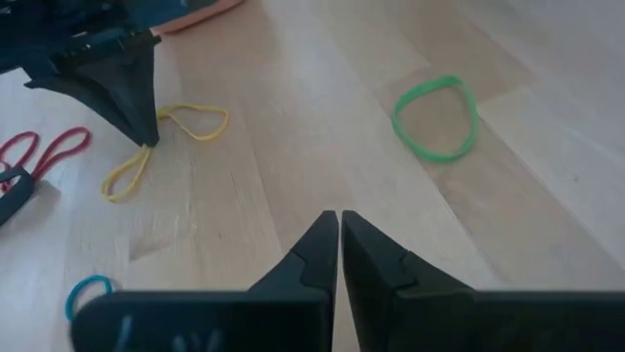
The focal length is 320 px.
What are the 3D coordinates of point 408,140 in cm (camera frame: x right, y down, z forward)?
(5.8, -2.2, 19.5)

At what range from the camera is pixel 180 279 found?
0.182m

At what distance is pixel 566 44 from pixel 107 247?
12.93 inches

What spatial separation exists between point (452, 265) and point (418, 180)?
1.96 inches

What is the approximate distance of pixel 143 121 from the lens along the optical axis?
240 mm

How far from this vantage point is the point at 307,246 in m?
0.076

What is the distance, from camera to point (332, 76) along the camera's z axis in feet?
0.799

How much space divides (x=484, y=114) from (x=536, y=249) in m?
0.085

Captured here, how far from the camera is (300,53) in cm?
26.9

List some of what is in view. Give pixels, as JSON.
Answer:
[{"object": "green band", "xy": [437, 117]}]

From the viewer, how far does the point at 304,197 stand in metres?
0.192

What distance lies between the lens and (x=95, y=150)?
0.863 feet

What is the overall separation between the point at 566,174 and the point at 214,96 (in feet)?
0.802

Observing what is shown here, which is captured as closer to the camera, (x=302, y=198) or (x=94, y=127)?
(x=302, y=198)

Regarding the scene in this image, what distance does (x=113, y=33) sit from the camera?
0.643 feet

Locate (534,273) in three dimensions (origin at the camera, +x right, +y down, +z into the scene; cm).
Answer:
(10.0, 4.3, 14.3)

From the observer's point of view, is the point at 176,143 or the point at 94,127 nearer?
the point at 176,143

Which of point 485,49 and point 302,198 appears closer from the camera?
point 302,198
